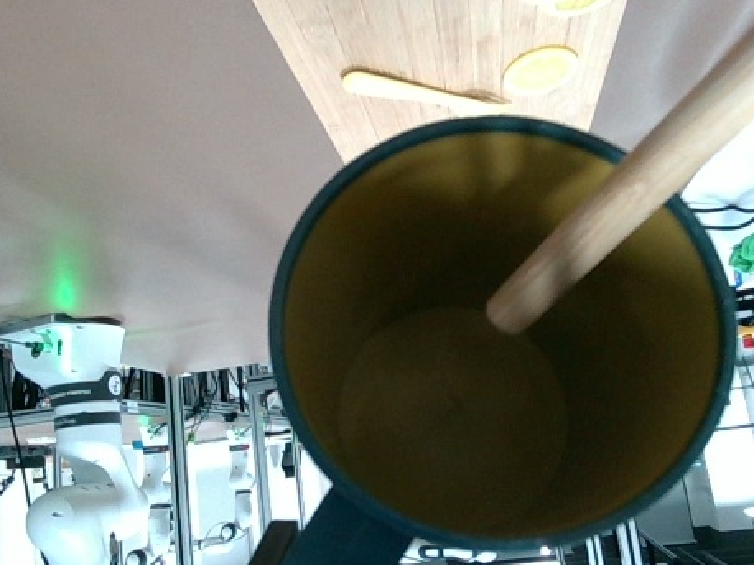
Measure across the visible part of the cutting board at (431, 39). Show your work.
Physical span ≈ 24.0 cm
Endpoints: (284, 59), (621, 14)
Span in the image = sqrt((621 - 284)^2 + (59 - 14)^2) = 340 px
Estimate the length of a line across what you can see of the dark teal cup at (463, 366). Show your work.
Physical span ≈ 7.5 cm
Endpoints: (367, 154), (544, 544)
Span in the image = sqrt((544 - 367)^2 + (544 - 154)^2) = 428 px
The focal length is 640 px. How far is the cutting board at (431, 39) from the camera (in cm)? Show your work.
Distance = focal length * physical span / span in the image = 640 * 24.0 / 340 = 45.2 cm
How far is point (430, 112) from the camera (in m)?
0.550
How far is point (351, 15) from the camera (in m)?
0.414
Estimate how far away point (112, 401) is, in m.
1.140
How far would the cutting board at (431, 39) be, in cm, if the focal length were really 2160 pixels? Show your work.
Distance = focal length * physical span / span in the image = 2160 * 24.0 / 340 = 152.5 cm
